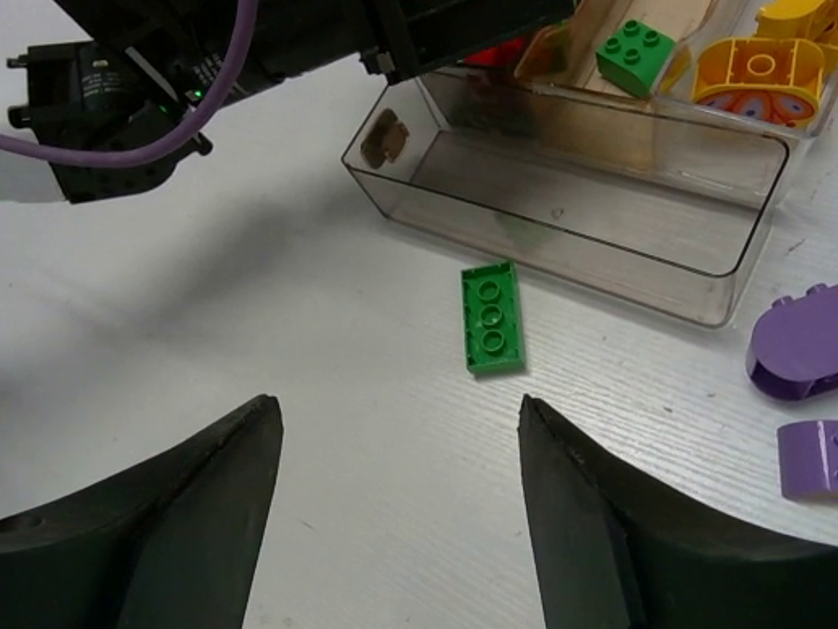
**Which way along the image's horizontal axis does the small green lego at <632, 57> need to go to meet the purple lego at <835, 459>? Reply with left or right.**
Right.

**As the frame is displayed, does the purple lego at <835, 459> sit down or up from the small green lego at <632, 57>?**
Down.

